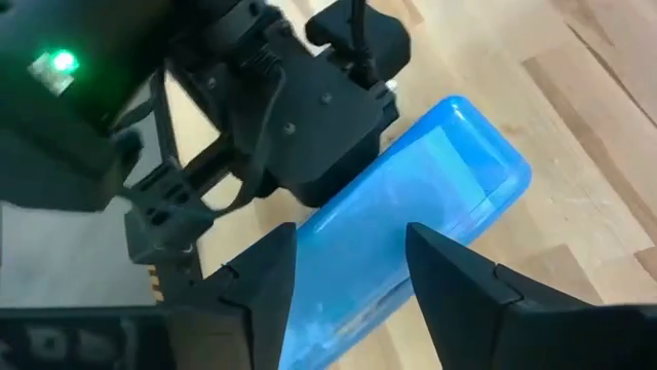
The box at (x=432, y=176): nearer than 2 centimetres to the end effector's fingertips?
No.
